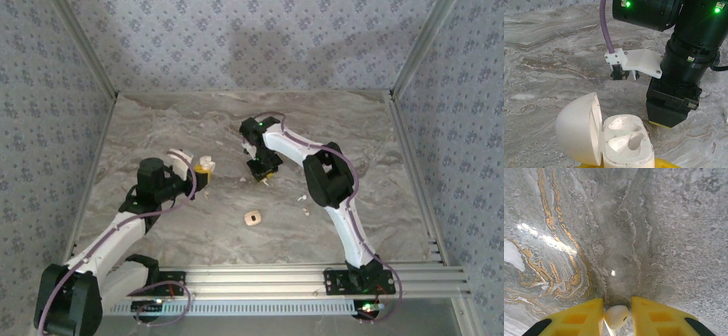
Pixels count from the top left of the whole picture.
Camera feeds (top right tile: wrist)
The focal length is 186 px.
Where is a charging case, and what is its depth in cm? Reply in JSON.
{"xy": [628, 152], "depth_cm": 7.2}
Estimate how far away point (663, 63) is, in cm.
22.7
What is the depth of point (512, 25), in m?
0.404
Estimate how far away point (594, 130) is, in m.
0.072
